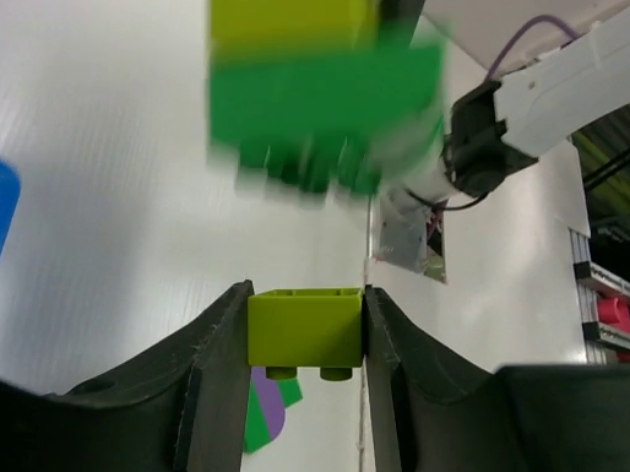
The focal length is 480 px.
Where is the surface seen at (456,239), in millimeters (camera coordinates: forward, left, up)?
(608, -181, -5)

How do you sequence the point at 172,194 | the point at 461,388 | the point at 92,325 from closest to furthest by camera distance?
the point at 461,388 < the point at 92,325 < the point at 172,194

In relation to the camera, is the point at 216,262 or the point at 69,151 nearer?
the point at 69,151

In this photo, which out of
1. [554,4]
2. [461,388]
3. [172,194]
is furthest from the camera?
[554,4]

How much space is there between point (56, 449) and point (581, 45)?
1.376 ft

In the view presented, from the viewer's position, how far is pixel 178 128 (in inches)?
15.56

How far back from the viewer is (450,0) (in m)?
0.668

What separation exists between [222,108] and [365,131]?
0.029 m

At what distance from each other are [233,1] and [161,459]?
0.084 metres

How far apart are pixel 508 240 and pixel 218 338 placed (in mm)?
668

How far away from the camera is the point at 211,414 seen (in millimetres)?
90

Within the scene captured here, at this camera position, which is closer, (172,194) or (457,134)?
(172,194)

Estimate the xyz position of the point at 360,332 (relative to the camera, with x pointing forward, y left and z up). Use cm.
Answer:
(12.8, -1.2, -2.6)

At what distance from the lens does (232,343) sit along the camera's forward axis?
11.0 cm

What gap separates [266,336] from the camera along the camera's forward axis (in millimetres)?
129

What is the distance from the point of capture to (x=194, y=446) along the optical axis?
7.9 cm

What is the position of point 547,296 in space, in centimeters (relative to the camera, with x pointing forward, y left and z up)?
(73.5, -36.3, -9.4)

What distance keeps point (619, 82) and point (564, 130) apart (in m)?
0.058

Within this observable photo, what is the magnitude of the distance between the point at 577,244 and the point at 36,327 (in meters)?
0.866

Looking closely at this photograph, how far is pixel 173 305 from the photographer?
13.96 inches

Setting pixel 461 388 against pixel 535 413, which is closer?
pixel 535 413

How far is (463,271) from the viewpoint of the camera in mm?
602

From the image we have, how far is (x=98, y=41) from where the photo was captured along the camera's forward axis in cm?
36.9
